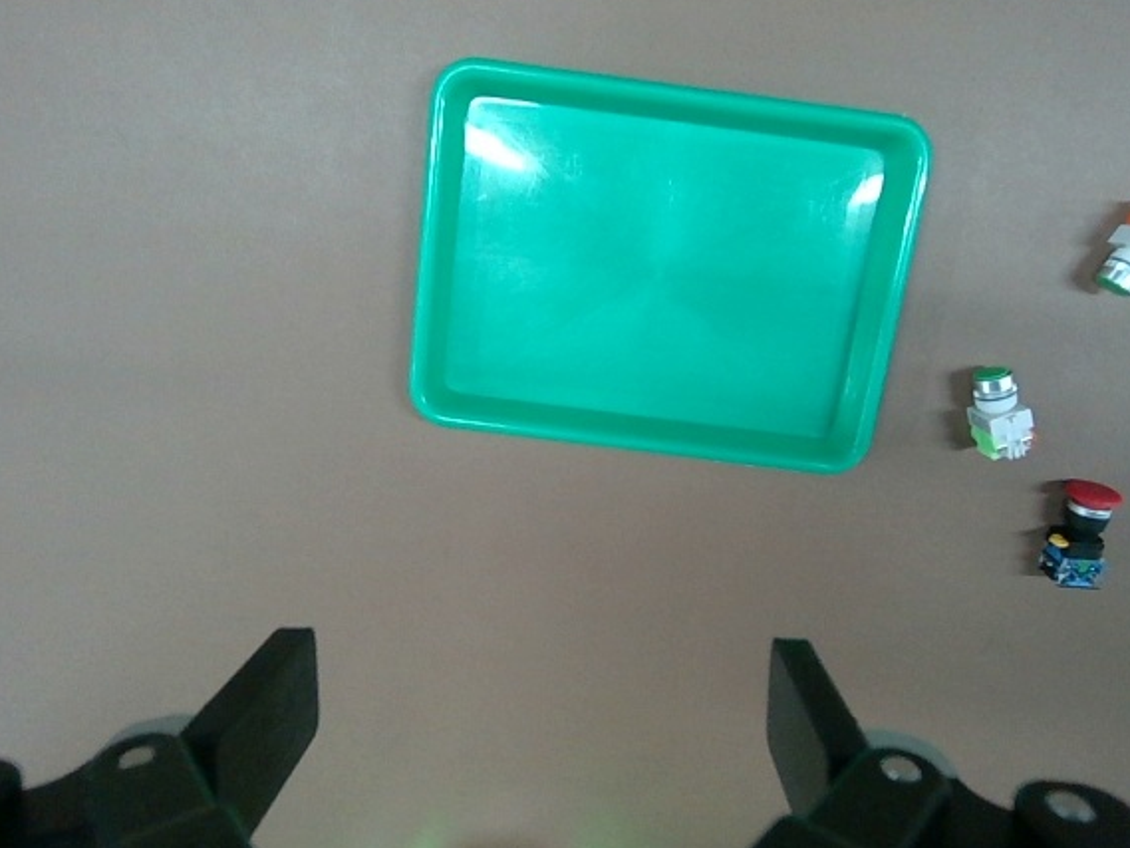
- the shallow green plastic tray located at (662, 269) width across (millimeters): 335
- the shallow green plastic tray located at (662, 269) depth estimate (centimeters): 55.6
